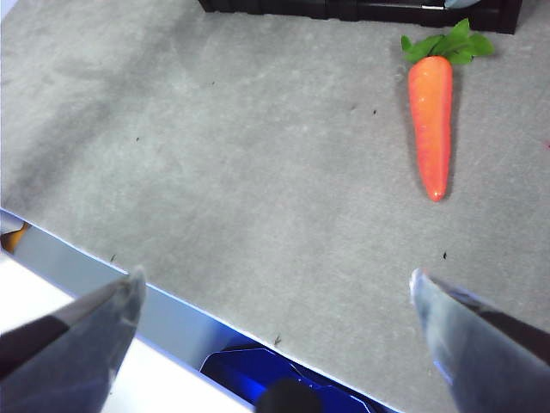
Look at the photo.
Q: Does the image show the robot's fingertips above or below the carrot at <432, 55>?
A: Below
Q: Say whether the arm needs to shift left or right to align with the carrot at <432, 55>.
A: Right
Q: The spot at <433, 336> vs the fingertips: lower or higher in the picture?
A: Lower
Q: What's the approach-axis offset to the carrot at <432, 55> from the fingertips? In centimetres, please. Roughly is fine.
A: ~29 cm
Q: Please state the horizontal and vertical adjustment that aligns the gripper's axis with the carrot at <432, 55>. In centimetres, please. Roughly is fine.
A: 15 cm right, 7 cm up
